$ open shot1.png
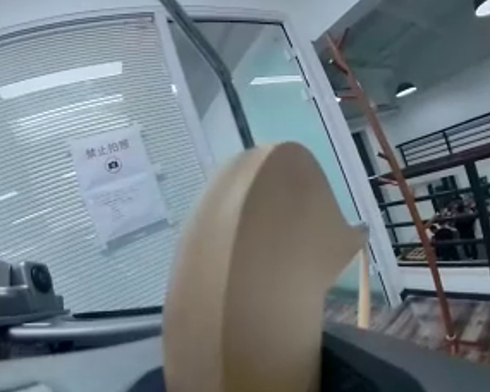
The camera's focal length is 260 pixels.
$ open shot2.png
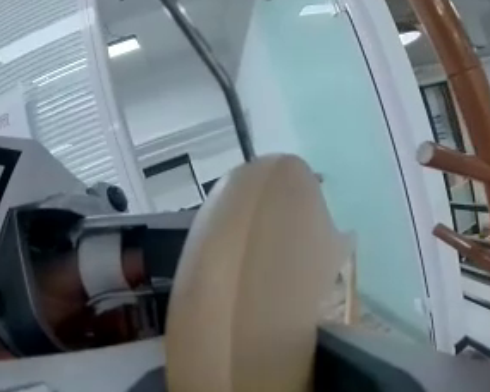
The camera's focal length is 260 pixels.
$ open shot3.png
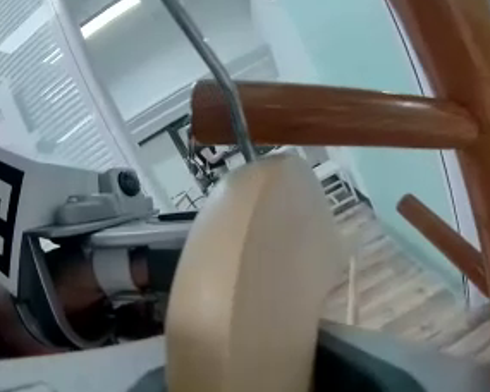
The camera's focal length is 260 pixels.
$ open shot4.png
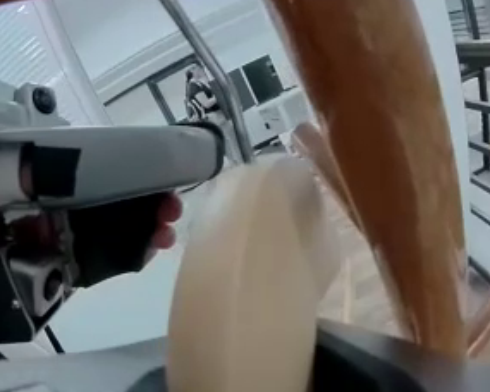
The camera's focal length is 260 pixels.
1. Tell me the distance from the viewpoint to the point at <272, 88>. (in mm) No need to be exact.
About 2779 millimeters.
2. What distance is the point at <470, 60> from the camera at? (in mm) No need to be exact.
Maybe 605 millimeters.
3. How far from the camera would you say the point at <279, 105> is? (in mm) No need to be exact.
About 2849 millimeters from the camera.
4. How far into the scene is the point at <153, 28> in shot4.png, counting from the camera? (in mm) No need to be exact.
Approximately 2906 millimeters.
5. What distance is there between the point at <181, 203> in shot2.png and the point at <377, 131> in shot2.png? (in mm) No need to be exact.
I'd say 3344 millimeters.
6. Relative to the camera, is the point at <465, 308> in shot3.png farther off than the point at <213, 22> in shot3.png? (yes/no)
no
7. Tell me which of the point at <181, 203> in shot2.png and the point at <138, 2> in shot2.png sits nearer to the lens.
The point at <138, 2> in shot2.png, I think.
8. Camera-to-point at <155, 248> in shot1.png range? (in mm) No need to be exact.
Somewhere near 1168 millimeters.
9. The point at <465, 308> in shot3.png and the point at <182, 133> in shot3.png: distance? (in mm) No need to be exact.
About 3676 millimeters, straight-line.
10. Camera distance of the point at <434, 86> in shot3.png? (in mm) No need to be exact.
72 millimeters from the camera.
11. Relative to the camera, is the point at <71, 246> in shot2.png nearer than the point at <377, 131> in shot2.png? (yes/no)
yes
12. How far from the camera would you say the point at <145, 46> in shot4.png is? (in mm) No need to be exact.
It's about 3007 millimeters away.
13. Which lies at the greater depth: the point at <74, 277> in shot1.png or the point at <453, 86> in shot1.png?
It's the point at <453, 86> in shot1.png.
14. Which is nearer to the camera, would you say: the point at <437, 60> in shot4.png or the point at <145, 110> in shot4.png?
The nearer one is the point at <437, 60> in shot4.png.
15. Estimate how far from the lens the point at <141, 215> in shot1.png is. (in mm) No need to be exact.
About 1157 millimeters.
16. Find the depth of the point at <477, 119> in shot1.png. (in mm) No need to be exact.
The camera is 4546 millimeters from the point at <477, 119> in shot1.png.
